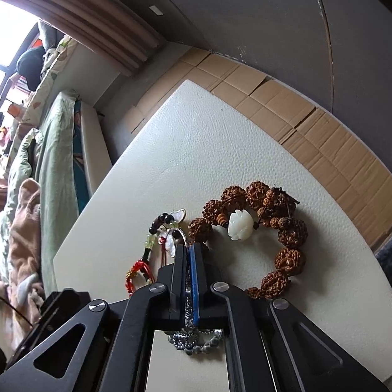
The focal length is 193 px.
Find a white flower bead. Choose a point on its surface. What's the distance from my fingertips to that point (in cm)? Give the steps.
Where the fingertips would meet: pixel (186, 254), depth ~ 12.9 cm
White flower bead: pixel (241, 225), depth ~ 10.9 cm
Ahead = object depth - fingertip depth = 10.9 - 12.9 = -2.0 cm
Right of the fingertips ~ 3.1 cm
Down from the fingertips ~ -2.2 cm
Straight-line distance = sqrt(ahead**2 + right**2 + down**2) = sqrt((-2.0)**2 + 3.1**2 + (-2.2)**2) = 4.3 cm
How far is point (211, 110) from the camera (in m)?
0.168
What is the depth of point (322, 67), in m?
0.313
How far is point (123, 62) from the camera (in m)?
1.103
